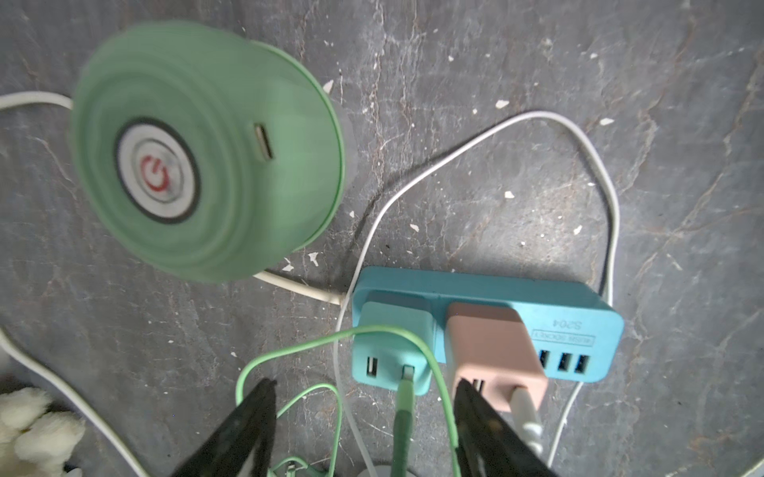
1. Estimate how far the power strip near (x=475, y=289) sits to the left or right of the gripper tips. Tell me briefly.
It's 7cm right.
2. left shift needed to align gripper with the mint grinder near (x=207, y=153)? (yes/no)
Yes.
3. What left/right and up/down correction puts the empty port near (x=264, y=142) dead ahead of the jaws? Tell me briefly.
Approximately 3cm left and 8cm up.
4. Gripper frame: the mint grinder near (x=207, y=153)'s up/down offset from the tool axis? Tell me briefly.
7cm up relative to the gripper axis.
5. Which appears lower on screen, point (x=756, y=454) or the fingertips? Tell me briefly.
In the picture, point (x=756, y=454) appears lower than the fingertips.
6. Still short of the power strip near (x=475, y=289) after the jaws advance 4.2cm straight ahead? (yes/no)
Yes.
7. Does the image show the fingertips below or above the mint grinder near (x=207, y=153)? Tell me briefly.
In the image, the fingertips are below the mint grinder near (x=207, y=153).
